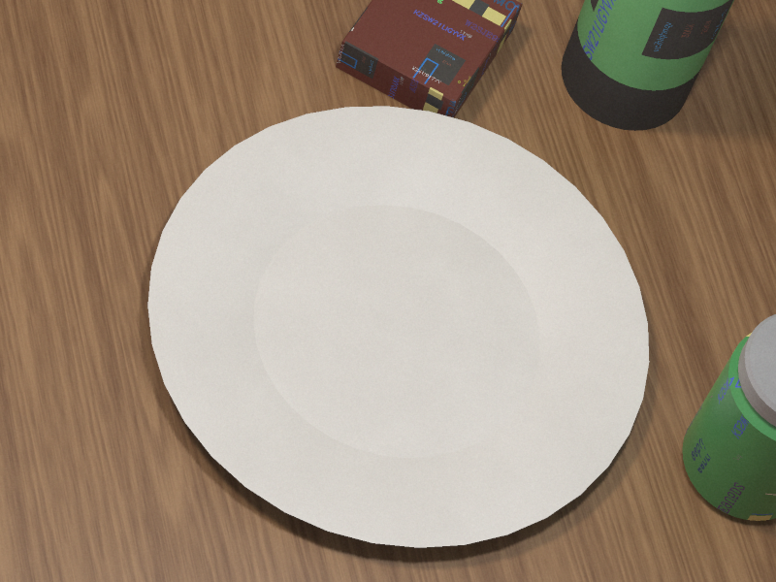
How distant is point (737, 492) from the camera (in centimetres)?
122.6

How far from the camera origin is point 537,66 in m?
1.383

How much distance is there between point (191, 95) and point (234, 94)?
0.024m

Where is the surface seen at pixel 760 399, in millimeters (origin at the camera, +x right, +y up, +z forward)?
(182, -53, 1166)

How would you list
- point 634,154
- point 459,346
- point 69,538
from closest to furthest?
point 69,538 → point 459,346 → point 634,154

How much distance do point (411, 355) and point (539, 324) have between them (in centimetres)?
7.5

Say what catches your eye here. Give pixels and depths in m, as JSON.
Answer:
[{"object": "box", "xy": [427, 48], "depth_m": 1.343}]

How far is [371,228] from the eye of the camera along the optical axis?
1301 mm

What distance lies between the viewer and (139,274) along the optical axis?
4.152ft

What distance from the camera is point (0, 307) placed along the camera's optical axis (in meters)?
1.241

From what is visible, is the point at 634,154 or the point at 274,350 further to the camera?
the point at 634,154

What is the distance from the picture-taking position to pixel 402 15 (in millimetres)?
1352

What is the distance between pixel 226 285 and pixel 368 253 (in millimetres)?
83

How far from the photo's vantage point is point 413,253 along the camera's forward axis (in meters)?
1.297

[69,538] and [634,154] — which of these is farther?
[634,154]

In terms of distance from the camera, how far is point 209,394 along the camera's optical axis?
4.004ft

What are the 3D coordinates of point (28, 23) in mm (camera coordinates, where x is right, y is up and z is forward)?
(-201, 150, 1336)
